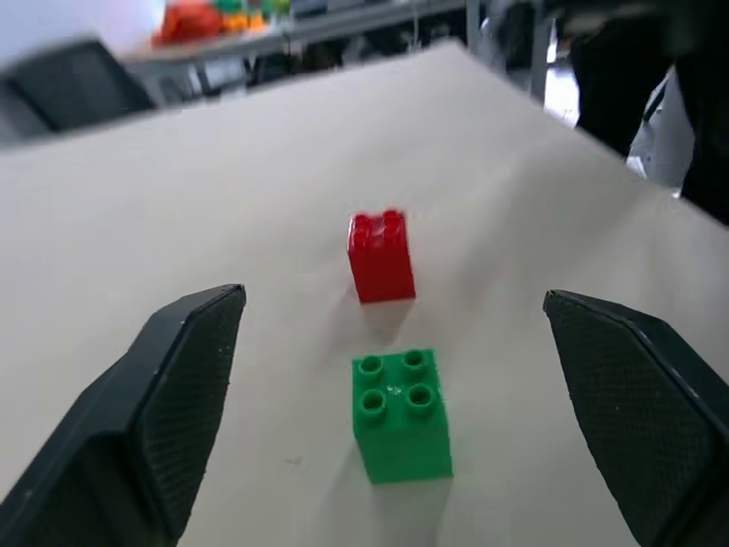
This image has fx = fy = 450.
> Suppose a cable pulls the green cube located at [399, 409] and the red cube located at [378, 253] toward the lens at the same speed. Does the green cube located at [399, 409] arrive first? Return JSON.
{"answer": "yes"}
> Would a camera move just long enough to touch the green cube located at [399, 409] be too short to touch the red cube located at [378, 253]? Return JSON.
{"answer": "yes"}
